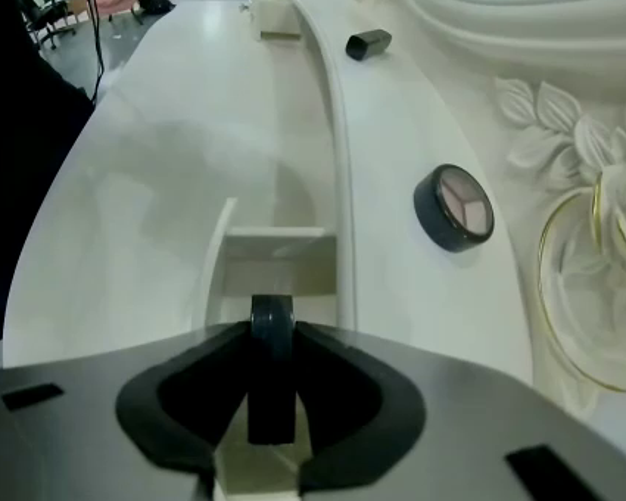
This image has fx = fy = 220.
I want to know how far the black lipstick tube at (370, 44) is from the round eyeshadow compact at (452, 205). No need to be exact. 7 inches
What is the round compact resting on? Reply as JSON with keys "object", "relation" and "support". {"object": "round compact", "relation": "on", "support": "white surface"}
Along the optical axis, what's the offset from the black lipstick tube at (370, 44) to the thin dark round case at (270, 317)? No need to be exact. -2 inches
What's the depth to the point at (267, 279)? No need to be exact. 7 inches
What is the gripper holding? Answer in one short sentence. The gripper is holding a black, tube-like object between its jaws.
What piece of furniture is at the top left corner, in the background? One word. Chair
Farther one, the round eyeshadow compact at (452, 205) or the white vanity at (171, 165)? The white vanity
